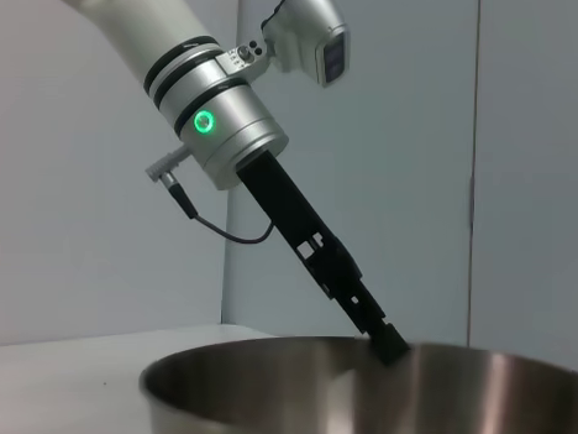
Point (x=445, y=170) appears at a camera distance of seventy-five centimetres.
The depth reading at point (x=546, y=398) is forty-one centimetres.
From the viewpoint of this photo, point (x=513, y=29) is sixty-nine centimetres away.
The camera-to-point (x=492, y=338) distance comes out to seventy-one centimetres.
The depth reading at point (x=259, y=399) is forty-seven centimetres.
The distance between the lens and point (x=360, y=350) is forty-eight centimetres.
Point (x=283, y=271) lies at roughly ninety-five centimetres from the camera.
